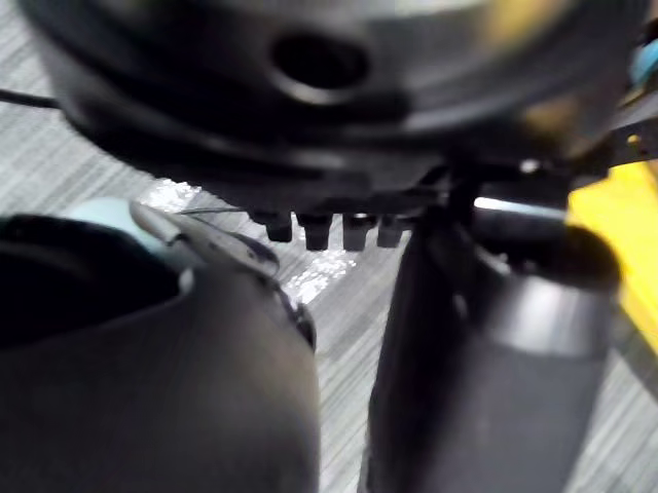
Prompt: What's the depth of point <299, 95> in this frame, in cm? Number only.
Response: 4.0

Prompt: Distance from camera: which is greater, point <224, 461> or point <625, 424>?
Response: point <625, 424>

Prompt: Point <282, 210> vs point <181, 235>, which is nearer the lens?
Response: point <282, 210>

Prompt: Now find how far point <282, 210> is from point <181, 235>. (Unit: cm) Number only.
Response: 4.8

Prompt: In the actual world, point <82, 381> is how far from point <299, 95>, in cm? Number only.
Response: 5.8

Prompt: How far from the camera would you say point <82, 381> is, in cm? Number only.
Response: 5.1

Prompt: What's the depth of point <557, 156> in this frame, in cm? Number only.
Response: 4.9

Prompt: Measure the straight-line distance from point <557, 156> to point <625, 424>. (Unit: cm) Number only.
Response: 112.8

